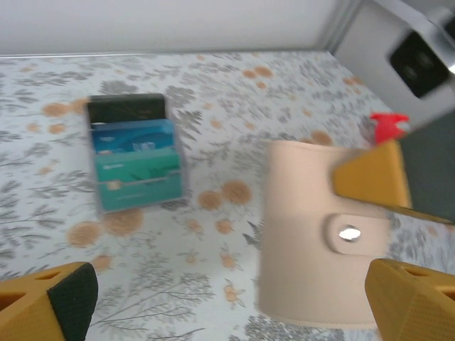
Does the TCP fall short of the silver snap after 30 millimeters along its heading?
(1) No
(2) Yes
2
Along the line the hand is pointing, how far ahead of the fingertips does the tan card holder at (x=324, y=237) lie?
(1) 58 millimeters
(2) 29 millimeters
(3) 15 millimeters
1
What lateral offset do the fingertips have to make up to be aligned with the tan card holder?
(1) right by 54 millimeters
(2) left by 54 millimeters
1
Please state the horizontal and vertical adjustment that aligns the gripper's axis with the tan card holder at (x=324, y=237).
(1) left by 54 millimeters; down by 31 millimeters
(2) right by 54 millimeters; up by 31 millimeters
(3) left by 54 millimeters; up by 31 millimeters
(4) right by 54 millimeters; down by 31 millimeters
4
